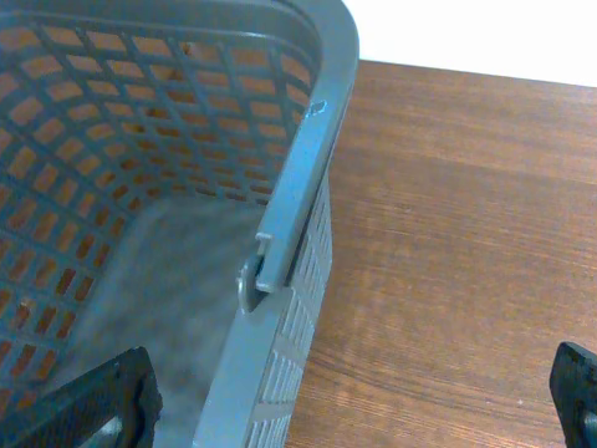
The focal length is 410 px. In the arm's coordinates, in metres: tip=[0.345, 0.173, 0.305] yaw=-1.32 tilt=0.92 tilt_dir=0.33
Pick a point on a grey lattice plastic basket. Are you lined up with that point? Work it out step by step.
Grey lattice plastic basket: pixel (143, 103)
Going straight down, the gripper lands at: (386, 412)
Offset right in the image ≈ -0.197 m
Offset up in the image ≈ 0.232 m
Image right, in the arm's axes = (cos(yaw), sin(yaw)) = (cos(-1.32), sin(-1.32)) = (0.248, -0.969)
Image up, in the arm's axes = (-sin(yaw), cos(yaw)) = (0.969, 0.248)
Move = offset right · image right + offset up · image up = -0.197 · (0.248, -0.969) + 0.232 · (0.969, 0.248) = (0.176, 0.248) m
Goal = tip + move = (0.345, 0.173) + (0.176, 0.248) = (0.521, 0.421) m
Length of the move = √(0.176² + 0.248²) = 0.304 m
Lined up (within 0.02 m)? 0.304 ≥ 0.02, so no
